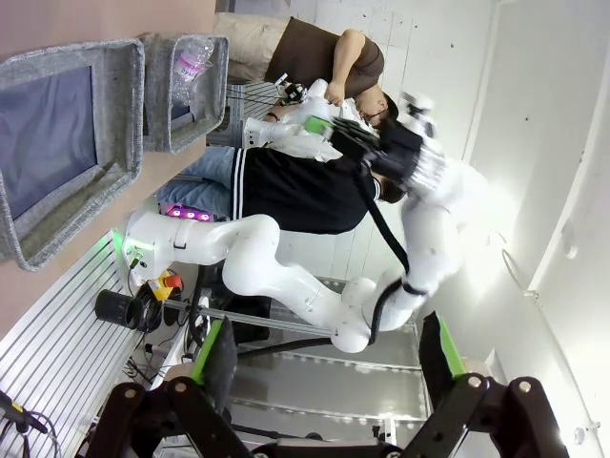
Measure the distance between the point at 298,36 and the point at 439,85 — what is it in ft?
6.789

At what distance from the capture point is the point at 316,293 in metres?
0.809

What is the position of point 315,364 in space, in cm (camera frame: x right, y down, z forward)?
(7.5, 126.4, 319.3)

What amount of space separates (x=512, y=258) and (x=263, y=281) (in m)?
2.111

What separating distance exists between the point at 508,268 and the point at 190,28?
2405 mm

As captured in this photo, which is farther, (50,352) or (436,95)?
(436,95)

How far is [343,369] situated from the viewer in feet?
10.385

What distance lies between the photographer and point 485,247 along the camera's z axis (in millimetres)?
2620

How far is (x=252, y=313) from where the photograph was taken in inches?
114.29

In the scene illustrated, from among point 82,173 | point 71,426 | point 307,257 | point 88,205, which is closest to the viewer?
point 88,205

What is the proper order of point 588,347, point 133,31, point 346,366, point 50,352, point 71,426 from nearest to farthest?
point 133,31, point 50,352, point 71,426, point 588,347, point 346,366

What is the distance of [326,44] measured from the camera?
136.4cm

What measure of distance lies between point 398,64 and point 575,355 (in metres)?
2.716

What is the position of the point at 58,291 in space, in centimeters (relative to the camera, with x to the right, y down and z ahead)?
(-51.7, 11.9, 58.3)

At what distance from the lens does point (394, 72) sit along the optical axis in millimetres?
2886

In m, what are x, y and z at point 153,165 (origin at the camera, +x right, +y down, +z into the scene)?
(-0.325, -0.145, 0.675)

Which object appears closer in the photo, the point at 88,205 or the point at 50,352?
the point at 88,205

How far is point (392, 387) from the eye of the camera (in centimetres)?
300.4

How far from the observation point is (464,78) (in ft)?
9.174

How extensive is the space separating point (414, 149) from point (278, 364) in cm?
304.7

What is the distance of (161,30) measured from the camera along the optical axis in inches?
21.82

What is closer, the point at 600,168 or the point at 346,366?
the point at 600,168

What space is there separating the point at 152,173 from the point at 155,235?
21.4cm
